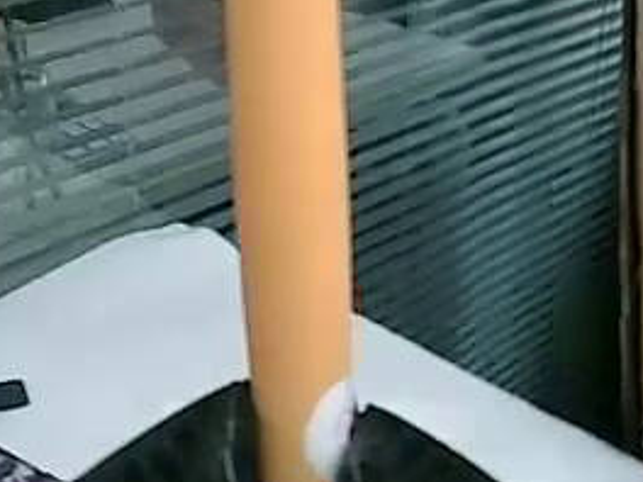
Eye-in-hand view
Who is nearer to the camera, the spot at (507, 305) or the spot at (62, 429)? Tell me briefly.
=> Should be the spot at (62, 429).
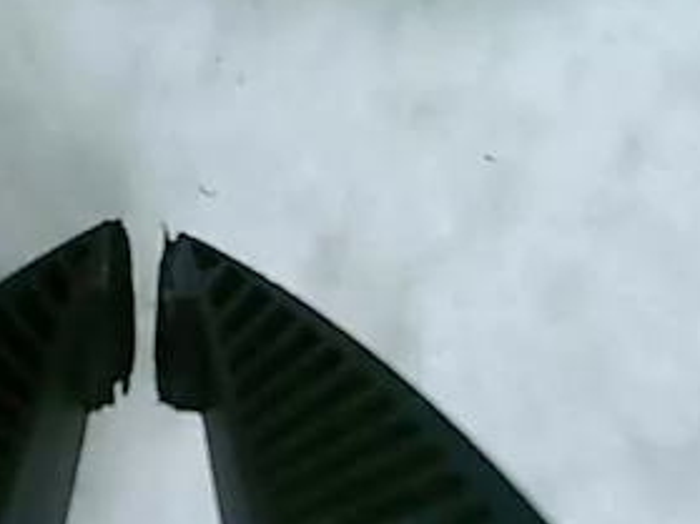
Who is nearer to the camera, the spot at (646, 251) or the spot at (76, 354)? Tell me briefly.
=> Should be the spot at (76, 354).
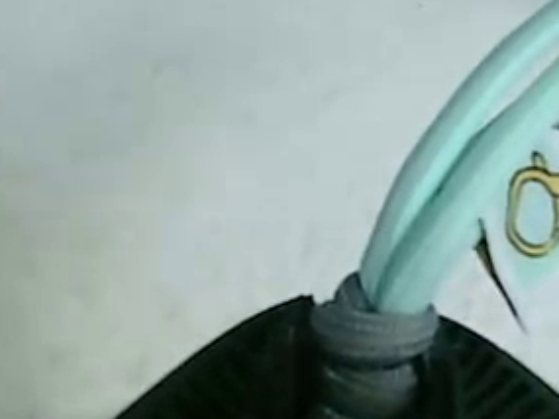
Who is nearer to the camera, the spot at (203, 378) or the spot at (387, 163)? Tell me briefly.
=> Should be the spot at (203, 378).
